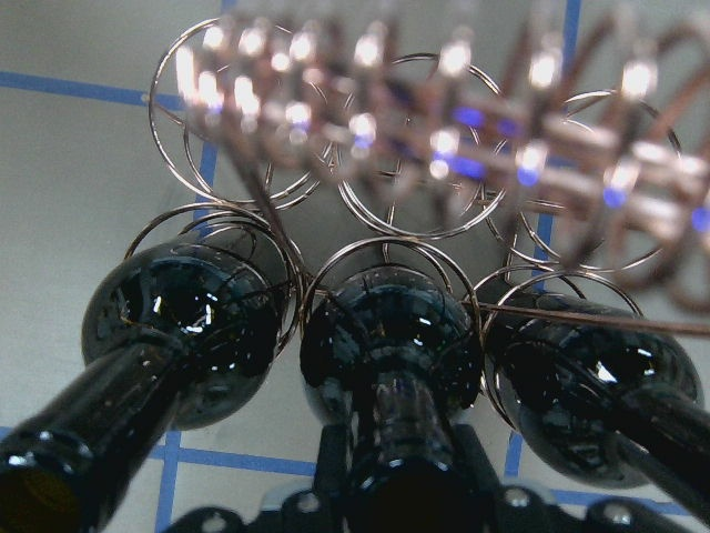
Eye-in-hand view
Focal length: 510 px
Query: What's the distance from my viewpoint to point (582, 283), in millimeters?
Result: 359 mm
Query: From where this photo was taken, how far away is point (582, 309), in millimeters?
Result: 229 mm
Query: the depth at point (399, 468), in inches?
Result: 4.5 in
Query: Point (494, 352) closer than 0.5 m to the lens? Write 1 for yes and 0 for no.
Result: 1
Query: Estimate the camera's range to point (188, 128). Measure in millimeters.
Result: 343 mm
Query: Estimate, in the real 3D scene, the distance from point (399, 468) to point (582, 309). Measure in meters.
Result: 0.147 m
